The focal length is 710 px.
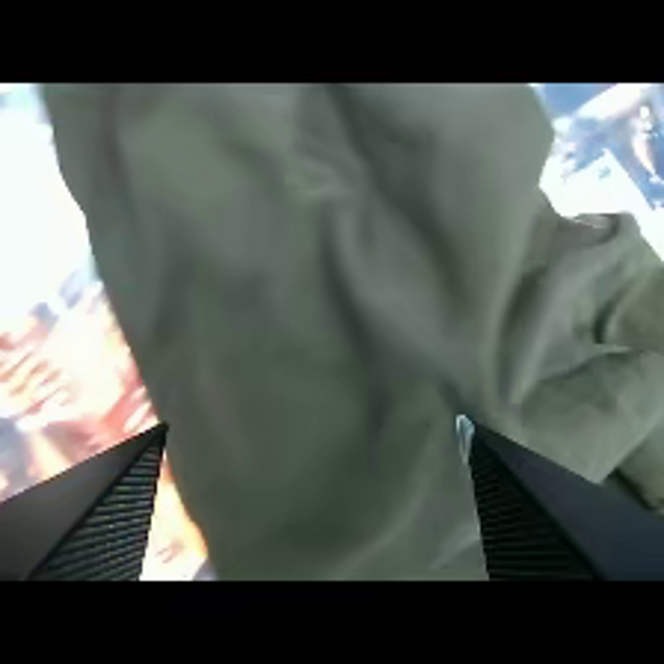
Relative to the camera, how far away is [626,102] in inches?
11.85

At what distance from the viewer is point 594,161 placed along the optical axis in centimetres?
30.0

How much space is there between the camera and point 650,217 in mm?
305
